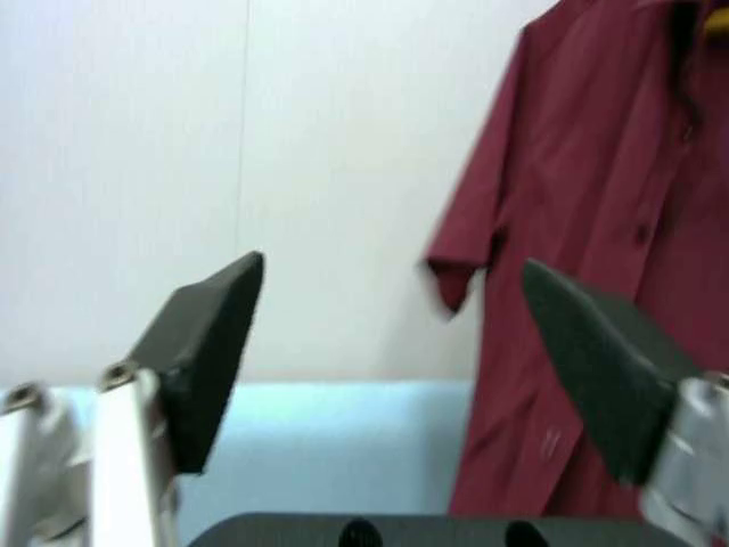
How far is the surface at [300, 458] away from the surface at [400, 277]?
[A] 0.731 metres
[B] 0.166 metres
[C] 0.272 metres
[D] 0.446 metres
C
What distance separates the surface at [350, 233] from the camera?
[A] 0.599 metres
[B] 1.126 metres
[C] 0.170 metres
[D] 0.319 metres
A
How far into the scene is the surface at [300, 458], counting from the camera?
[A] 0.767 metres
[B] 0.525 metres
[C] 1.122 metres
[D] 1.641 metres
B
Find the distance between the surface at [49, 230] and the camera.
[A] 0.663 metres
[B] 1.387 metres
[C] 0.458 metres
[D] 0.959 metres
C
